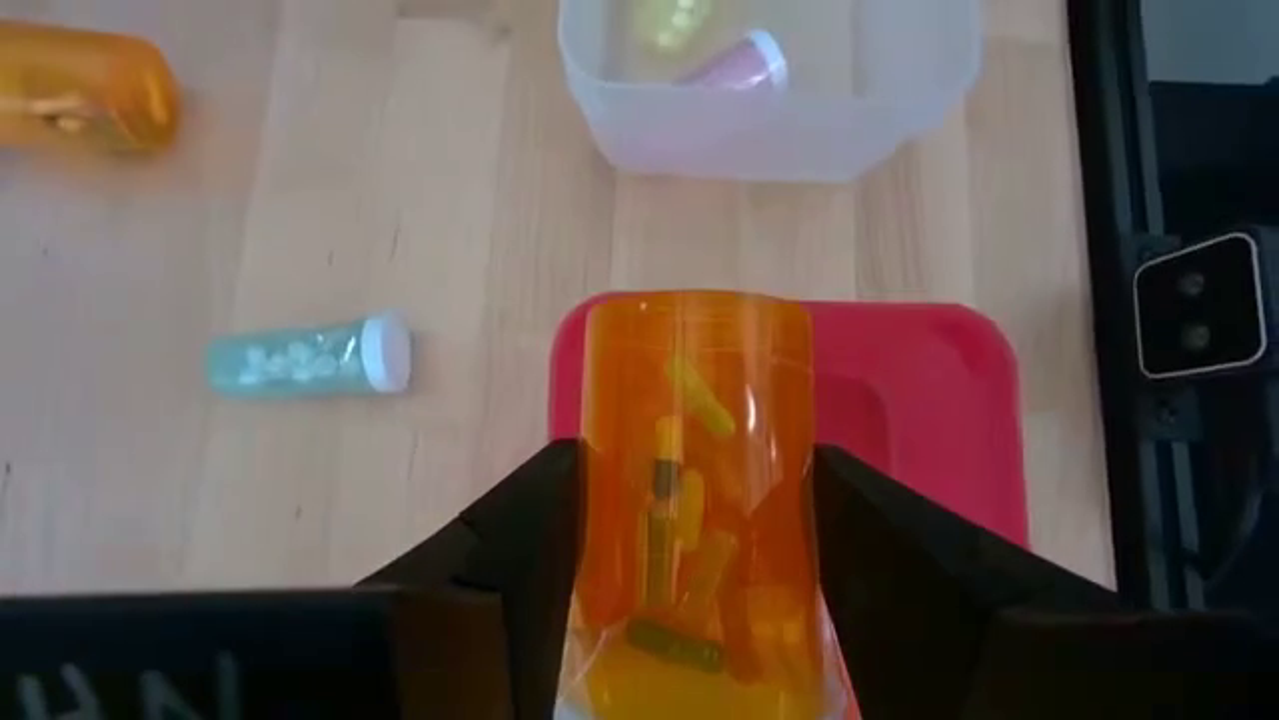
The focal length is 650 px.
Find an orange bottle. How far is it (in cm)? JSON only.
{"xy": [86, 81], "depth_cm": 22.0}
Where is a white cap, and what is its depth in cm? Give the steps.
Position in the image: (384, 337)
Opposite edges: (385, 315), (385, 393)
Span in the image = 393 - 315 = 78 px
Physical span ≈ 2.6 cm
Depth = focal length × physical span / span in the image = 650 × 2.6 / 78 = 21.7 cm
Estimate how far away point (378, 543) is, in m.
0.226
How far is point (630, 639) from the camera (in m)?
0.090
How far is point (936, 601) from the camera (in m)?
0.066
